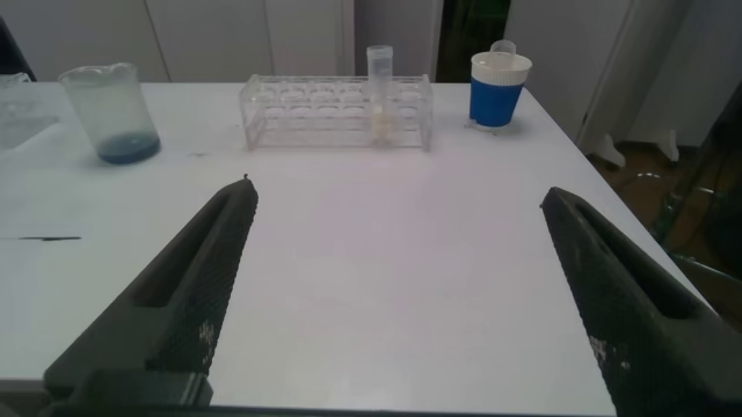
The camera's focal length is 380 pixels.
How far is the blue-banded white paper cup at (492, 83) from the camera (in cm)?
50.7
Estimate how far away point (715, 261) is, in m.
1.272
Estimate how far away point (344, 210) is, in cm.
39.5
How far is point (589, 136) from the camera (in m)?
1.625
